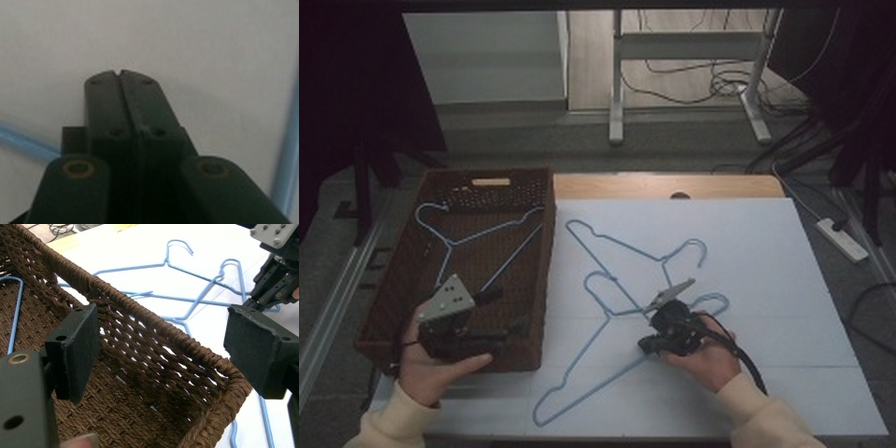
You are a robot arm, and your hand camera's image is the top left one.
Assess if the spot at pixel column 111, row 129 is at a larger distance from the camera than the spot at pixel column 83, row 79. (yes/no) no
Determine whether the spot at pixel column 171, row 116 is positioned at a distance of less than 4 cm from the camera. (yes/no) no
Quick one: the spot at pixel column 97, row 142 or the spot at pixel column 48, row 32, which is farther out from the camera? the spot at pixel column 48, row 32
The spot at pixel column 9, row 87 and the spot at pixel column 83, row 79: distance? 2.3 cm
Is the separation between the spot at pixel column 9, row 87 and the camera under 4.9 cm? (yes/no) no
At what distance from the camera does the spot at pixel column 215, row 68 appear? 11.5 cm
